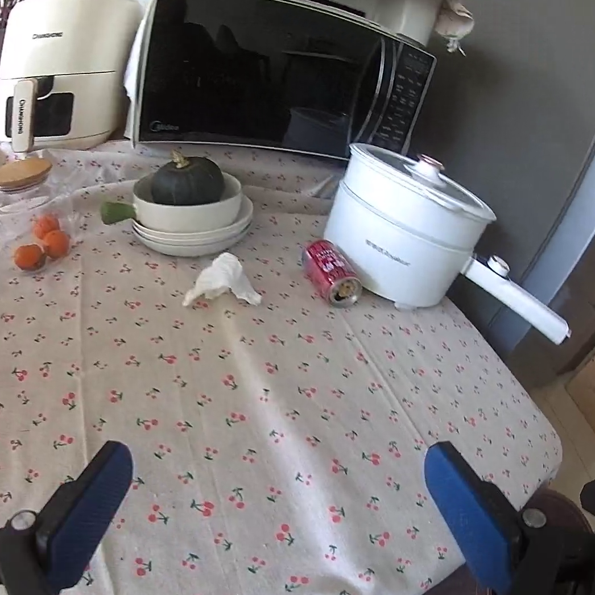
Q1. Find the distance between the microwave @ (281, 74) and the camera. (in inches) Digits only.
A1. 15.3

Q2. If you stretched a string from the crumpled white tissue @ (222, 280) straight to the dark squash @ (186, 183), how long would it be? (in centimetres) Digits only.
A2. 15.3

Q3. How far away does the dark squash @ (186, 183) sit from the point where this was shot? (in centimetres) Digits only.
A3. 39.4

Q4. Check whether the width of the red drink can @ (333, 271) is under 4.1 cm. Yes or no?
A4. No.

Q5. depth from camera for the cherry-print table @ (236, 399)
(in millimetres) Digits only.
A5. 316

